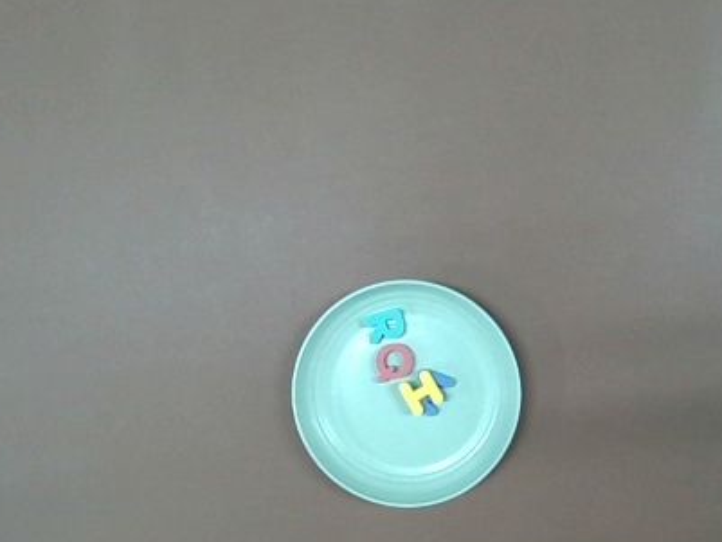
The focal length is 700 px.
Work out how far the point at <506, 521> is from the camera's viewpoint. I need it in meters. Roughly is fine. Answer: Approx. 0.61 meters
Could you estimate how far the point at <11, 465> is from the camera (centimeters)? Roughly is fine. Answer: Approx. 67 centimeters
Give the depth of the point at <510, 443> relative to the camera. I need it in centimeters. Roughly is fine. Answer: Approx. 61 centimeters
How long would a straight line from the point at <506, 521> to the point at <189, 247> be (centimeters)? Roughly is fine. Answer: Approx. 38 centimeters
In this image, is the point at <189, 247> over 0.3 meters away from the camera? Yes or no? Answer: Yes
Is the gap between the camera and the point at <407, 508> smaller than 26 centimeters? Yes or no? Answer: No
